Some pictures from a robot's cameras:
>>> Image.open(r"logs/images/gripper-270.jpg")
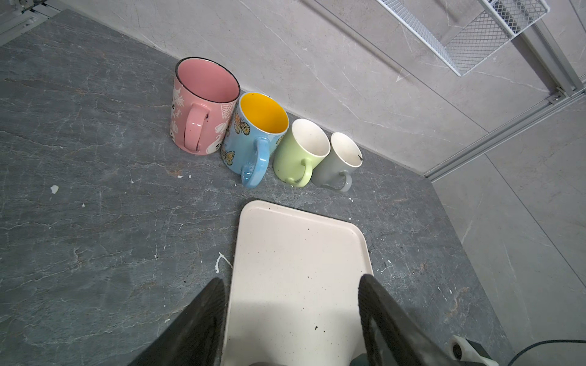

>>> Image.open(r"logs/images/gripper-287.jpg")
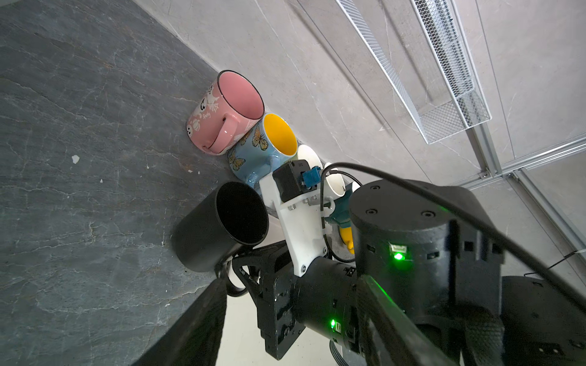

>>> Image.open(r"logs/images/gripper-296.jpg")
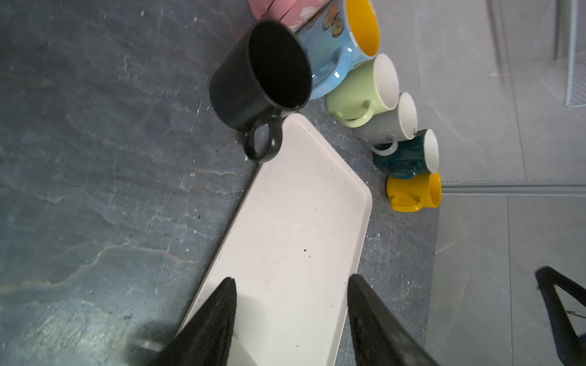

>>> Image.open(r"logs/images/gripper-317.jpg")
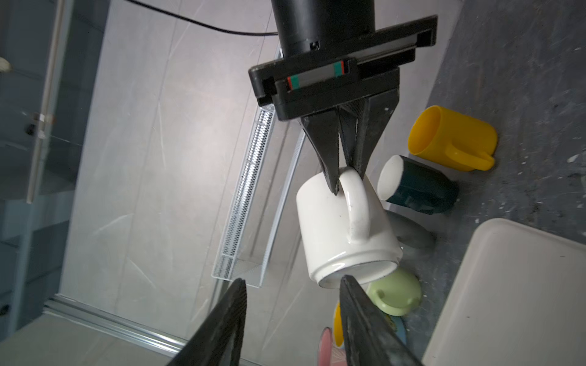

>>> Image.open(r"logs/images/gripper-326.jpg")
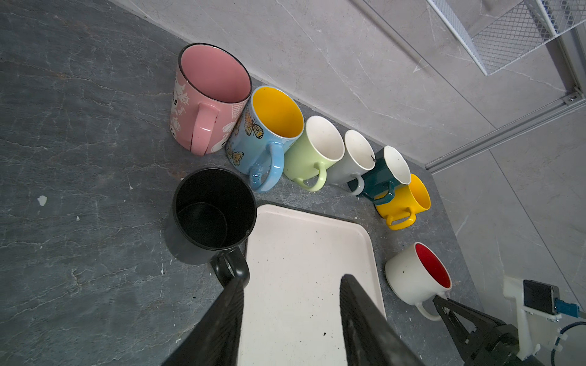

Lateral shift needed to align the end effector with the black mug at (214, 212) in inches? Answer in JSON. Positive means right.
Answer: {"right_in": -4}
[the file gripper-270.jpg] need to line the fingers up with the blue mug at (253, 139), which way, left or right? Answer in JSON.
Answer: {"answer": "left"}
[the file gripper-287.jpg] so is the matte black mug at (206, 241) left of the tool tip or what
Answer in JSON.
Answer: {"answer": true}
